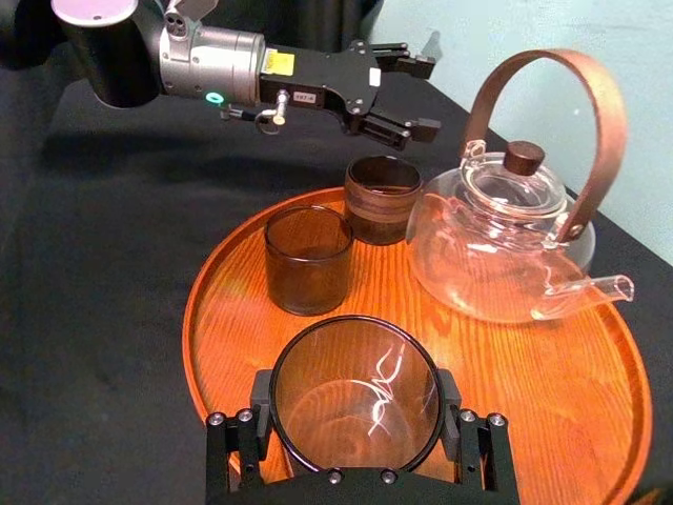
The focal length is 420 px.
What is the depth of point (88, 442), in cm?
24.0
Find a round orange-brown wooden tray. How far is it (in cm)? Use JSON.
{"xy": [566, 379], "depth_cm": 28.8}
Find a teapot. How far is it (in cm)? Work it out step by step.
Position in the image: (501, 242)
Endpoints: (510, 58), (522, 321)
Apparent size = sqrt((522 - 510)^2 + (321 - 58)^2) = 263 px
Actual size: about 18.5 cm
Distance = focal length * actual size / apparent size = 420 * 18.5 / 263 = 29.5 cm
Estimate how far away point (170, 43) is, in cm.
31.2
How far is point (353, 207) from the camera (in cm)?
37.5
